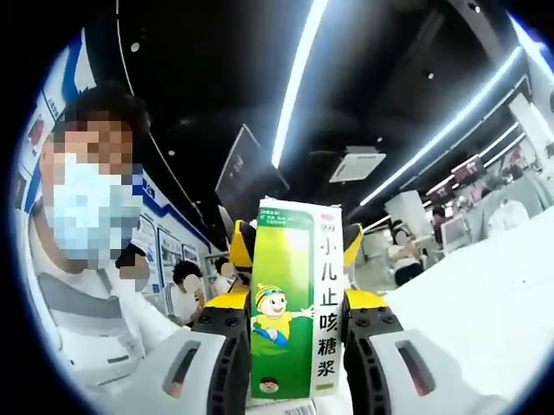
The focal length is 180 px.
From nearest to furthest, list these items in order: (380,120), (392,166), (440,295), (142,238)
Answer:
(440,295) < (142,238) < (380,120) < (392,166)

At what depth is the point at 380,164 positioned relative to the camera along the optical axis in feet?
11.74

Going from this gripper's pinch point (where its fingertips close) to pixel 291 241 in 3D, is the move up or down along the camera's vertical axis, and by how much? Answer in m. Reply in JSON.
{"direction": "up", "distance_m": 0.036}

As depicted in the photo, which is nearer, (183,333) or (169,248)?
(183,333)

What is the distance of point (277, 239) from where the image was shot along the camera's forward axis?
0.11 metres

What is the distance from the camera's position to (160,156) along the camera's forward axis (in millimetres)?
2015

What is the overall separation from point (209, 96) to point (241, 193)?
1.44m

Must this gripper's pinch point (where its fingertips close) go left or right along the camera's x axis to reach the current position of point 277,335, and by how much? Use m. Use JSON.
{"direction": "left", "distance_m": 0.021}

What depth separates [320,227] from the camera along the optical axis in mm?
118

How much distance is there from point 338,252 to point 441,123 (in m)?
4.09

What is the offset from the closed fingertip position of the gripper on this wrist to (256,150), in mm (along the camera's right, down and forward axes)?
(-175, -310, 616)

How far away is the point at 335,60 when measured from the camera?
1.44 meters

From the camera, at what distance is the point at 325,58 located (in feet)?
4.64

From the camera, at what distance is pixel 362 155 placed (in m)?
2.96

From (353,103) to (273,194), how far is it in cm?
205.2

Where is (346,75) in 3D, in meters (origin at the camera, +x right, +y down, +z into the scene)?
(0.595, -1.562, 1.645)

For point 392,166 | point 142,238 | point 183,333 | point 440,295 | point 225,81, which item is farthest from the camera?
point 392,166

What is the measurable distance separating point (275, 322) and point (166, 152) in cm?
277.1

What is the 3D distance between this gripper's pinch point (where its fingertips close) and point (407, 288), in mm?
625

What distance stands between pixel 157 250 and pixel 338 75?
3.30 meters

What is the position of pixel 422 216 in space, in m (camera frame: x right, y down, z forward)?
(3.528, 0.166, 4.206)

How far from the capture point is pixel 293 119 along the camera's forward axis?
86.51 inches

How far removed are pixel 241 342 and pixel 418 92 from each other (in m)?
3.17

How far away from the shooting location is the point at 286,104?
1726mm

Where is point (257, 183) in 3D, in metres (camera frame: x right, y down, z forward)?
(-0.173, -0.124, 0.831)

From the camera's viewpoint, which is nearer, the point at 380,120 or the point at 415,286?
the point at 415,286

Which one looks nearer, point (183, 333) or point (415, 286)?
point (183, 333)
